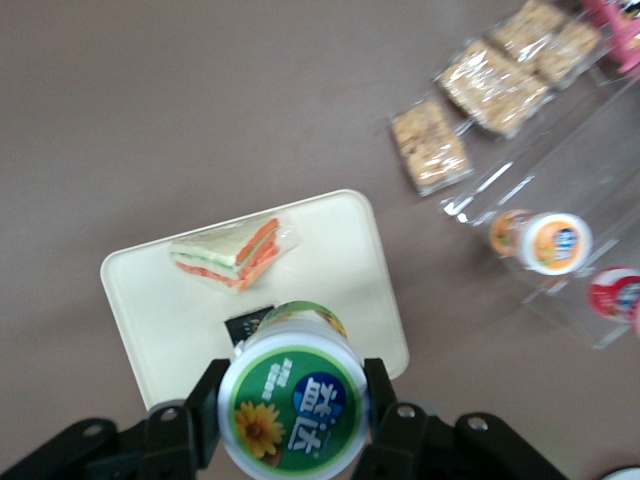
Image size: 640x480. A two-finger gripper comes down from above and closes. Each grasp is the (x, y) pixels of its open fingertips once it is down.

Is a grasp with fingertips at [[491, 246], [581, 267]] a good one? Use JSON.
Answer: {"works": true}

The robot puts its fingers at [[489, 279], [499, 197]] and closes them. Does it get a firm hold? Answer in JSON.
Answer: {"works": false, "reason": "misses"}

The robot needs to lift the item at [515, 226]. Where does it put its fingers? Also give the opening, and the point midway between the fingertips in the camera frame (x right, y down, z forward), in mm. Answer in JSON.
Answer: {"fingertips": [[527, 279], [553, 201]], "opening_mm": 77, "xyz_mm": [205, 0, 363]}

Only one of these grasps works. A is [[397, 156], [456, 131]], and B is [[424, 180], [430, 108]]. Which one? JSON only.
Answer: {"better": "A", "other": "too_narrow"}

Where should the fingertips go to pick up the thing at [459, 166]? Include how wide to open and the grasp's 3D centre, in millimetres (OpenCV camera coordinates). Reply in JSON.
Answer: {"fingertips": [[393, 158], [461, 131]], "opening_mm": 87, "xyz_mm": [125, -117, 469]}

